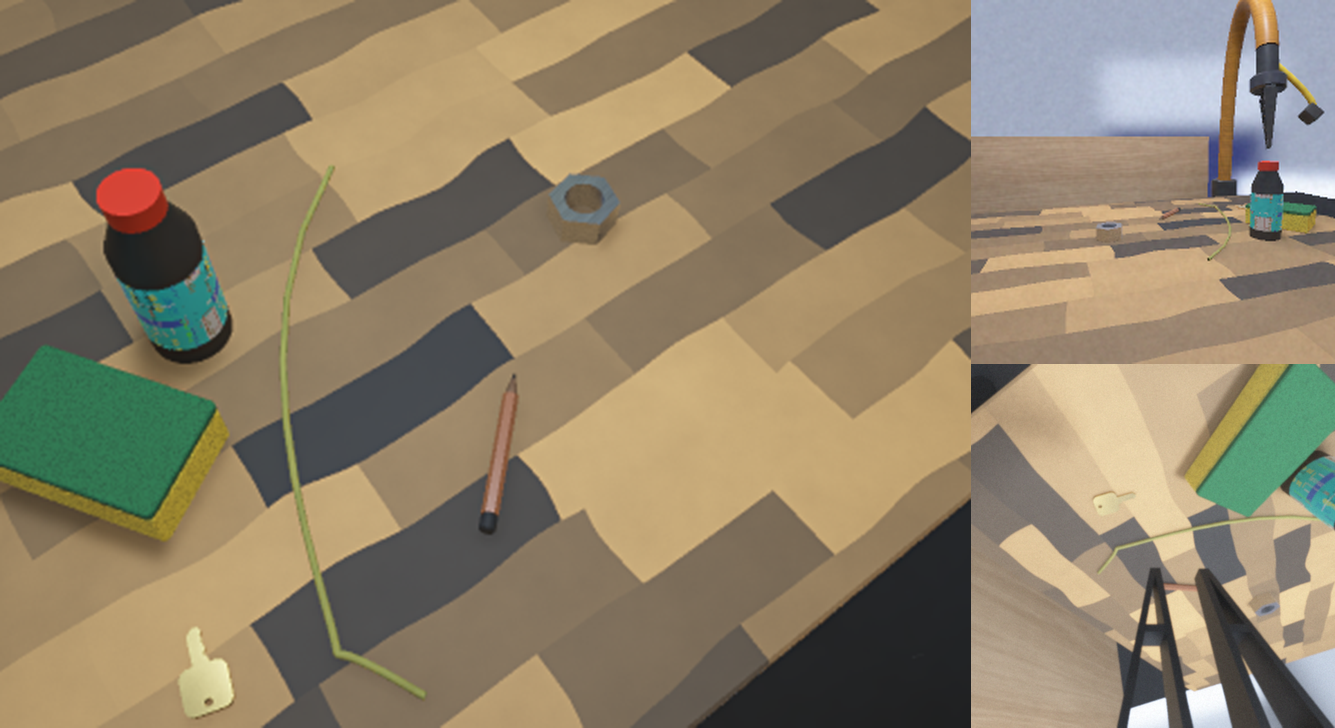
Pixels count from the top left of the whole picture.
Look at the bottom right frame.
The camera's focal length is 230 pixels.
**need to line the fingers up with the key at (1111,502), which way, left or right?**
left

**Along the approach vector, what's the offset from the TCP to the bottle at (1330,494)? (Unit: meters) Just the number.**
0.102

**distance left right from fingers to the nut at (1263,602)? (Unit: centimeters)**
right by 21.5

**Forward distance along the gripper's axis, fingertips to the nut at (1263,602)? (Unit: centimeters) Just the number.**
14.1

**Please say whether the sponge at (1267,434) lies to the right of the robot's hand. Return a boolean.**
True

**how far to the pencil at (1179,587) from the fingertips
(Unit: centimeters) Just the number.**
24.8

